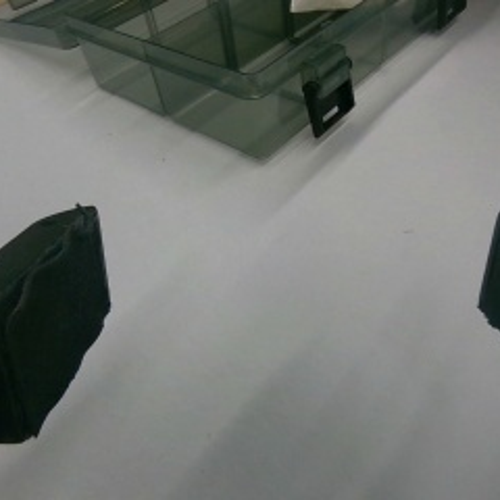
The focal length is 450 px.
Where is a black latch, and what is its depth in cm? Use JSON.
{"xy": [328, 90], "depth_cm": 18.7}
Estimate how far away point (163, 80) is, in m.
0.205
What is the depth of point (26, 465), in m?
0.124
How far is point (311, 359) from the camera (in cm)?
13.6
